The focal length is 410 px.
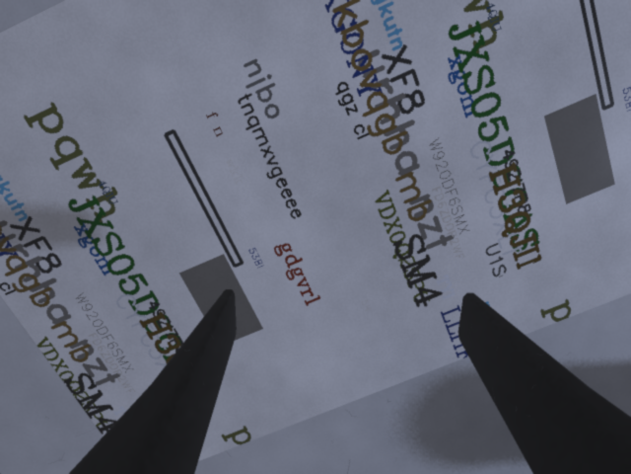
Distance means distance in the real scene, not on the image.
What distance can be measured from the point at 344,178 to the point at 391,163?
0.021m

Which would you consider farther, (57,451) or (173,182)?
(57,451)

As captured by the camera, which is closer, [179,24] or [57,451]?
[179,24]

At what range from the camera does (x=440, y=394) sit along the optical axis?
20.9 centimetres

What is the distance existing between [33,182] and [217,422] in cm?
14.0

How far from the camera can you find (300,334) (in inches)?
7.71

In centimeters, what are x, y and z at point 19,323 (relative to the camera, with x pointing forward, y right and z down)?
(18.9, -13.7, 4.0)

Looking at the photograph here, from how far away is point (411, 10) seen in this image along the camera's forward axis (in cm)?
15.8

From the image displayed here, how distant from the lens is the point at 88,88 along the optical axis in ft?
0.528

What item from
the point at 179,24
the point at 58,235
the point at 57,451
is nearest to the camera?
the point at 179,24

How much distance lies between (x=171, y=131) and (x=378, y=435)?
18.0 cm

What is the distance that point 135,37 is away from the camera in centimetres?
15.6

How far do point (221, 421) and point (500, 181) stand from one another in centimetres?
17.7

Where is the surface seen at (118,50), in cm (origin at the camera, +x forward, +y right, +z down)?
(15.7, -7.6, -7.2)

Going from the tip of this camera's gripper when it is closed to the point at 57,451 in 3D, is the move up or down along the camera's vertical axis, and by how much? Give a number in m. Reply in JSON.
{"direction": "down", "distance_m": 0.090}

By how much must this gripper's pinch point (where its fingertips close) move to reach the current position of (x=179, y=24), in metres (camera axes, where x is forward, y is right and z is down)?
(0.049, -0.060, -0.101)

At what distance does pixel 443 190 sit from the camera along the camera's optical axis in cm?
17.8

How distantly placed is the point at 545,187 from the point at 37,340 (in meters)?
0.242

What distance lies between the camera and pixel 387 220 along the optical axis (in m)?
0.181

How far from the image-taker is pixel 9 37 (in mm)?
155

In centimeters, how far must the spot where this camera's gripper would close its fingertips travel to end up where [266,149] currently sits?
9.0

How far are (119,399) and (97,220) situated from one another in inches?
3.59

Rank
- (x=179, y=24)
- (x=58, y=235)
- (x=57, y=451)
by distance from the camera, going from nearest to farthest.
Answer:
(x=179, y=24)
(x=58, y=235)
(x=57, y=451)

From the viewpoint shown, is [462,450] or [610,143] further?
[462,450]

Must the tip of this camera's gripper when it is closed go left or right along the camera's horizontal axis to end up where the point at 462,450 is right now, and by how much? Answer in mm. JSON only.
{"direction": "right", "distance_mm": 71}

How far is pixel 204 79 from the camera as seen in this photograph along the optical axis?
16.2 cm

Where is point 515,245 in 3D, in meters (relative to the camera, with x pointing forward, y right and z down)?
(0.187, 0.091, 0.004)
